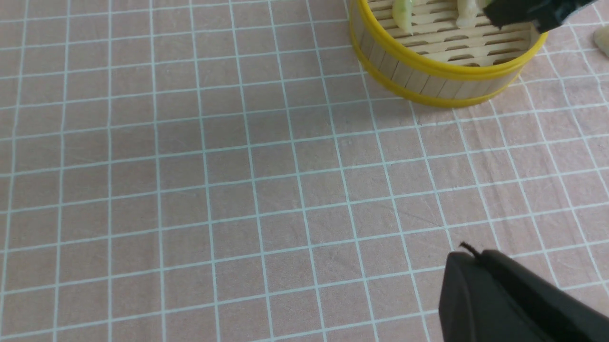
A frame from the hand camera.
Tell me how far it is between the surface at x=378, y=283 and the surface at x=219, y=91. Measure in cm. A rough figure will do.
27 cm
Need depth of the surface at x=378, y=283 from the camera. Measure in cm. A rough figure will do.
42 cm
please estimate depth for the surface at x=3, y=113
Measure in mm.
458 mm
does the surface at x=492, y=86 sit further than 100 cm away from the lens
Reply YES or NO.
NO
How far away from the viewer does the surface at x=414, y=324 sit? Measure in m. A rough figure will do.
0.41 m
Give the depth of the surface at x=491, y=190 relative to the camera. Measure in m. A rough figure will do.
0.47 m
